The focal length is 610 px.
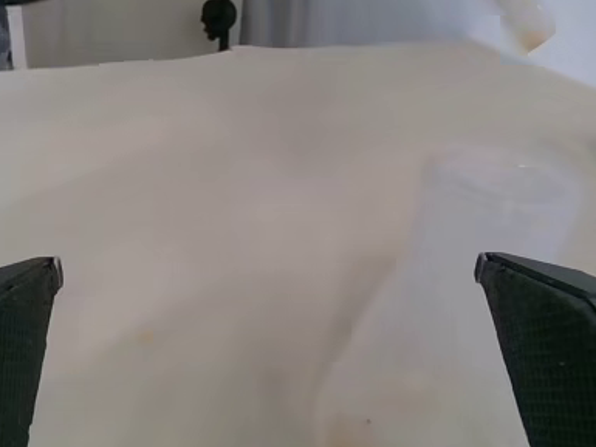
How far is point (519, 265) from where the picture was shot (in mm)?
97

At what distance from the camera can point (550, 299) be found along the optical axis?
0.280ft

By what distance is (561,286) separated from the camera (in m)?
0.084

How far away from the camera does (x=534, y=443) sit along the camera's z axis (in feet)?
0.291

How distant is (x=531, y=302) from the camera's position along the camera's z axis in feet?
0.299

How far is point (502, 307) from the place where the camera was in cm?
10.1

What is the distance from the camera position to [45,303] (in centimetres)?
9.3

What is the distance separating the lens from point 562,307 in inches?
3.23

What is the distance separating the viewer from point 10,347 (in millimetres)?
77
